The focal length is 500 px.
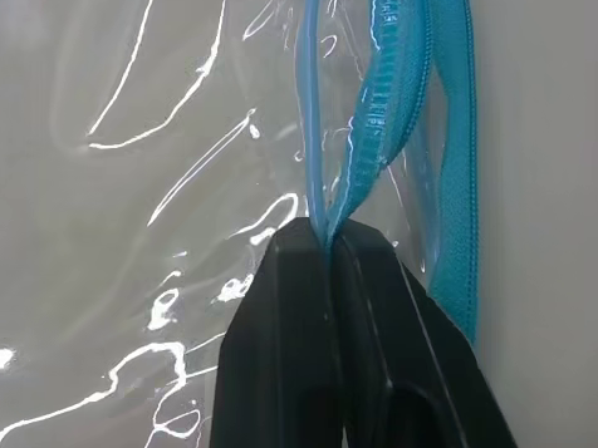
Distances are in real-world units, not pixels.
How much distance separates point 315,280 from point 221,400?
2.0 centimetres

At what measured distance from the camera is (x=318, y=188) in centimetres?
9.5

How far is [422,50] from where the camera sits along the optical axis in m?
0.100

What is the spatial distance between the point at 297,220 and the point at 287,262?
0.56 inches

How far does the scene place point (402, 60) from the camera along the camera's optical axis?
9.7 cm

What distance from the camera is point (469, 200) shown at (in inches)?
4.11

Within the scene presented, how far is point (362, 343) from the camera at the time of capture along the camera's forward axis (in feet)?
0.217

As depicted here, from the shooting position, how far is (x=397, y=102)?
0.095 meters

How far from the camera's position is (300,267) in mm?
72

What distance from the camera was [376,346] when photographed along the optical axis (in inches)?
2.47

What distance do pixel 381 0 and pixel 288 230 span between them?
0.180 ft

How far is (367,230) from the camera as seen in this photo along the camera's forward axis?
8.1 cm

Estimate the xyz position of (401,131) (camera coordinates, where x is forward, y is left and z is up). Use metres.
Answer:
(0.095, -0.019, 0.018)

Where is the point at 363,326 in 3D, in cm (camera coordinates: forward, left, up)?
(6.6, -0.8, -1.3)

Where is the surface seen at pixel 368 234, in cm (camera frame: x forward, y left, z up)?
(8.0, -1.1, -0.2)
